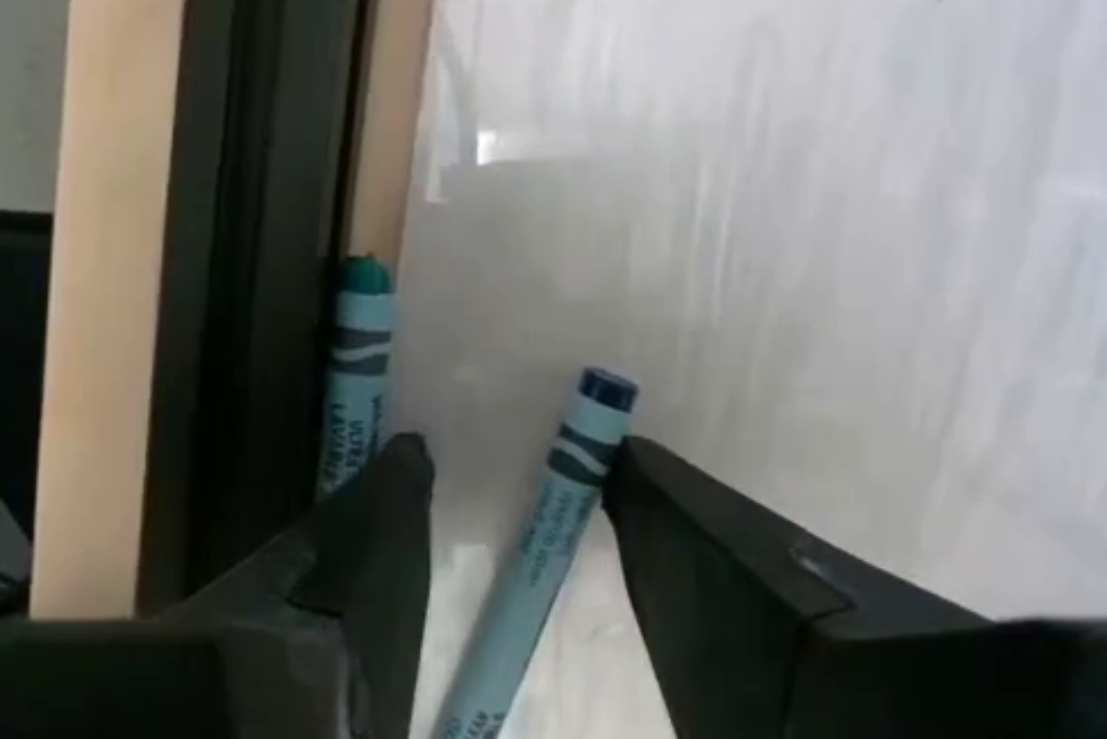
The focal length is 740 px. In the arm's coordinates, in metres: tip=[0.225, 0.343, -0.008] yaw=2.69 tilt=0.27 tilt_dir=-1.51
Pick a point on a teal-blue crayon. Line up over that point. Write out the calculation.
Teal-blue crayon: pixel (523, 578)
Spot straight below the gripper: (525, 473)
Offset right in the image ≈ 0.001 m
Offset up in the image ≈ -0.011 m
Image right, in the arm's axes = (cos(yaw), sin(yaw)) = (cos(2.69), sin(2.69)) = (-0.900, 0.436)
Image up, in the arm's axes = (-sin(yaw), cos(yaw)) = (-0.436, -0.900)
Move = offset right * image right + offset up * image up = 0.001 * (-0.900, 0.436) + (-0.011) * (-0.436, -0.900) = (0.004, 0.010) m
Goal = tip + move = (0.225, 0.343) + (0.004, 0.010) = (0.229, 0.353) m
Length of the move = sqrt(0.004^2 + 0.010^2) = 0.011 m
Lined up already (within 0.02 m)? 0.011 < 0.02, so yes
